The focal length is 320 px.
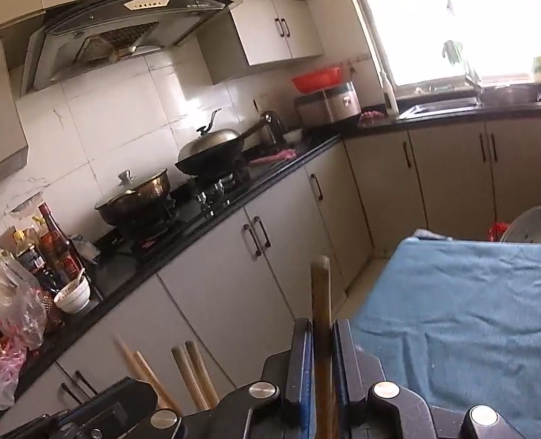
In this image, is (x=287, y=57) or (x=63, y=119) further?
(x=287, y=57)

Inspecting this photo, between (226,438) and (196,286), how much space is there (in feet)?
3.031

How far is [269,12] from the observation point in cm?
154.1

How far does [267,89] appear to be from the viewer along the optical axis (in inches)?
76.13

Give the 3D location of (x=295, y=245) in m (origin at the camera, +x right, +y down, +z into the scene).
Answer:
(0.101, 0.107, 1.291)

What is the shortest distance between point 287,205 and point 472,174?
33.33 inches

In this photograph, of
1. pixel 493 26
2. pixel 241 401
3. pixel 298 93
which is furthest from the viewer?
pixel 298 93

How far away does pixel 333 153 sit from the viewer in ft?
4.921

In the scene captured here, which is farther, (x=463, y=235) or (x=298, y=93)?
(x=298, y=93)

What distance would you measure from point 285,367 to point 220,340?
0.990 metres

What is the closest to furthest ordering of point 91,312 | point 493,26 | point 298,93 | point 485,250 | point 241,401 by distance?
point 241,401 → point 485,250 → point 91,312 → point 493,26 → point 298,93

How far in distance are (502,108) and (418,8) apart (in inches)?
37.66

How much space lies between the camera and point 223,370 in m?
0.994

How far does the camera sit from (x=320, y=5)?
1.742 m

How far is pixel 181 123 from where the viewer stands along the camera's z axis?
1521 millimetres

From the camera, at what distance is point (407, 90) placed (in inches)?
69.85

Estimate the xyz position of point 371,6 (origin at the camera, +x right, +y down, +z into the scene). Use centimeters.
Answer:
(58.7, -140.6, 164.7)

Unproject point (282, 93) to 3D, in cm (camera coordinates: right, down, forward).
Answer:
(6.0, -84.8, 202.2)

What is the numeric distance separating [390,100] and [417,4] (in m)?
0.709

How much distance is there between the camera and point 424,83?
5.511 feet

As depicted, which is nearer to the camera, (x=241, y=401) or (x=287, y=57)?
(x=241, y=401)

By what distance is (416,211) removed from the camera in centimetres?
149.8

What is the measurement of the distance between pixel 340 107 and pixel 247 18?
699 mm
